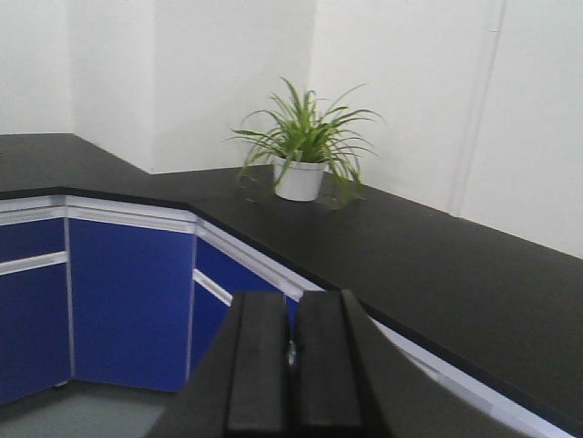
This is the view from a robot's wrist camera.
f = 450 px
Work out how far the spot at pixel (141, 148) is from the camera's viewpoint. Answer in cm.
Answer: 149 cm.
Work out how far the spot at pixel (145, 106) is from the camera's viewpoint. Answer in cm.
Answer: 143 cm.
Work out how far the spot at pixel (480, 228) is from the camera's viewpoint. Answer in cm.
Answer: 130 cm.
